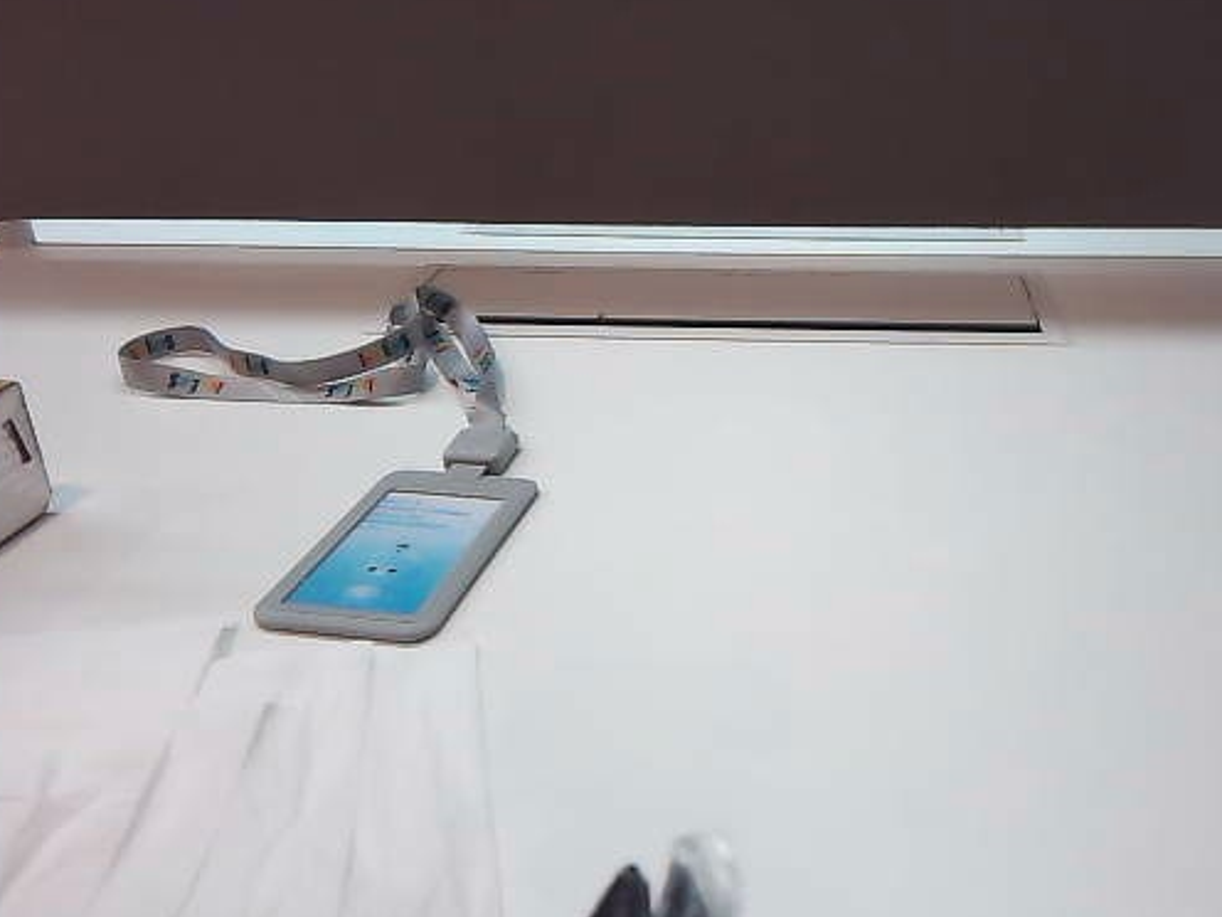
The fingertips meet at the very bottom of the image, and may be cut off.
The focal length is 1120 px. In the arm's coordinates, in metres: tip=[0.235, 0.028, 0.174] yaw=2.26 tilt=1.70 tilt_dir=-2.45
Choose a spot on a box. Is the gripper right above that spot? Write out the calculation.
Box: at (3, 489)
Where the gripper would land: below the image
Error right in the image ≈ -0.297 m
Error up in the image ≈ 0.313 m
Image right, in the arm's axes = (cos(yaw), sin(yaw)) = (cos(2.26), sin(2.26)) = (-0.636, 0.772)
Image up, in the arm's axes = (-sin(yaw), cos(yaw)) = (-0.772, -0.636)
Move = error right × image right + error up × image up = -0.297 × (-0.636, 0.772) + 0.313 × (-0.772, -0.636) = (-0.053, -0.428) m
New position = tip + move = (0.235, 0.028) + (-0.053, -0.428) = (0.182, -0.400) m
Distance to move = √((-0.053)² + (-0.428)²) = 0.431 m
Lined up (within 0.02 m)? 0.431 ≥ 0.02, so no
